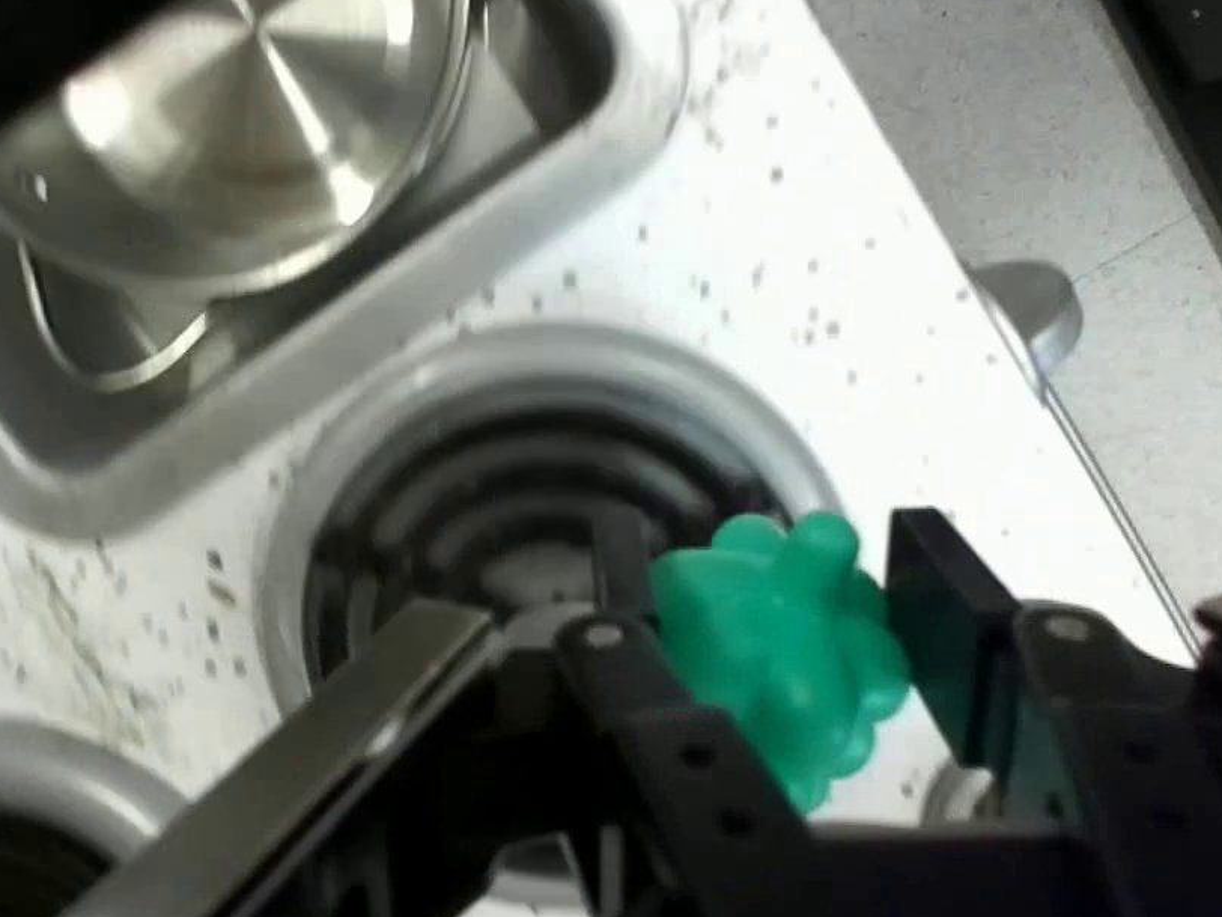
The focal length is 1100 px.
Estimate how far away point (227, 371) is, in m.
0.248
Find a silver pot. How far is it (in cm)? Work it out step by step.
Location: (200, 170)
Edge pixels: (174, 3), (353, 239)
Apparent size = √((353 − 174)² + (239 − 3)²) = 296 px
Actual size ≈ 6.3 cm
Depth = focal length × actual size ÷ apparent size = 1100 × 6.3 ÷ 296 = 23.4 cm
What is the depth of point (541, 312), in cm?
23.7
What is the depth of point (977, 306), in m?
0.230
